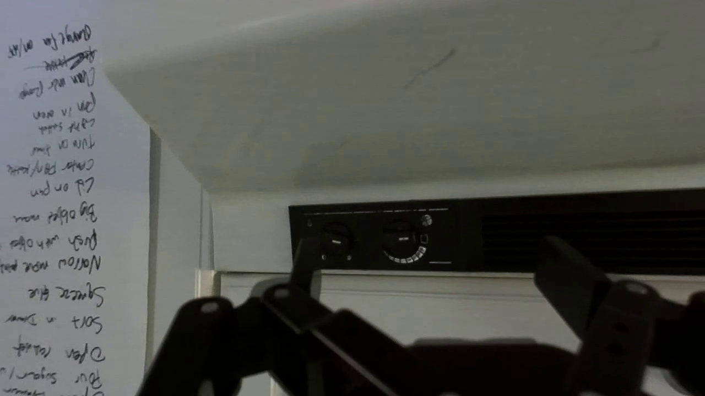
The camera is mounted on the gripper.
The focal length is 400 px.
1. Grasp planning: width of the control panel? Give it in m.
About 0.049 m.
2. What would a ruler say the control panel is, lengthwise? Give it in m.
About 0.129 m.
